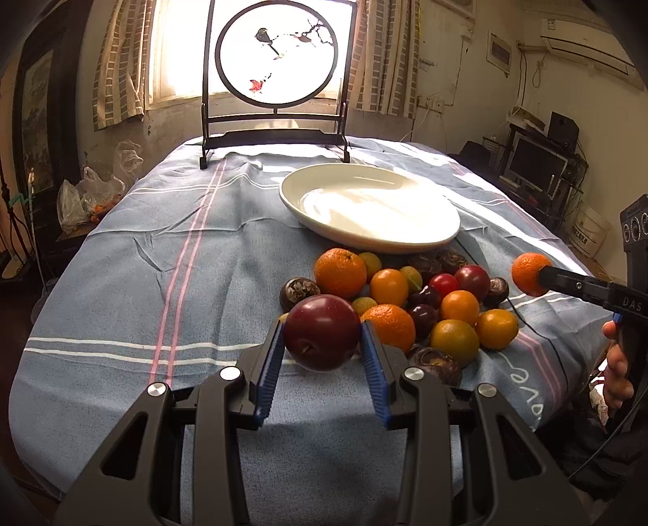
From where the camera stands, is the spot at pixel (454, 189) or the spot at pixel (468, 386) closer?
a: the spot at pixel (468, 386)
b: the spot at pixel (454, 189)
a
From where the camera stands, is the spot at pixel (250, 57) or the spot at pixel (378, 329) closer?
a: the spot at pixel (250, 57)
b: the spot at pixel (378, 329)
b
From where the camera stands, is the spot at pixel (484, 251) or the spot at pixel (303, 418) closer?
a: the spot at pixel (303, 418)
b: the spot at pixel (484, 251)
a
